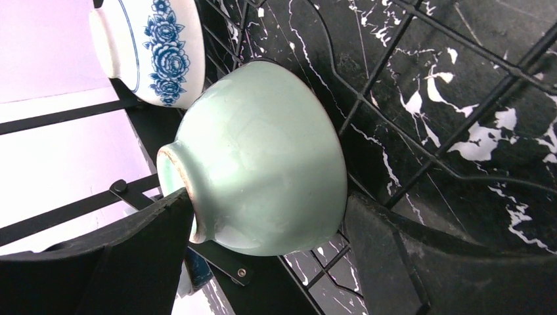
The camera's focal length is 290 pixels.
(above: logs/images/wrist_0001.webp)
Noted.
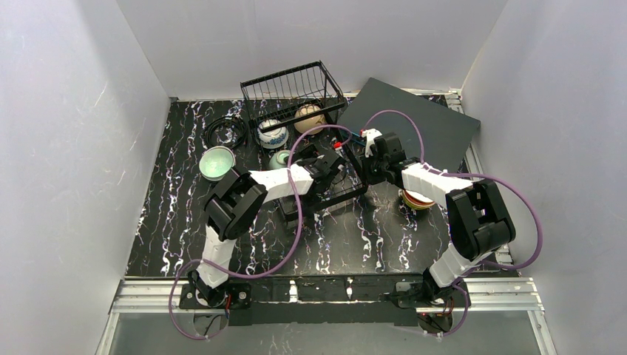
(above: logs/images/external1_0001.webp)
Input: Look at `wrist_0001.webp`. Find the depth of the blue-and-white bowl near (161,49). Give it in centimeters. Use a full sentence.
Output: Along the camera's viewing axis, the blue-and-white bowl near (161,49) is 19.6cm out.
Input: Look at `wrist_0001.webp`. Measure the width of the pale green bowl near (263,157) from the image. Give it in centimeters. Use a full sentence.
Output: In reality, the pale green bowl near (263,157) is 7.0cm wide.
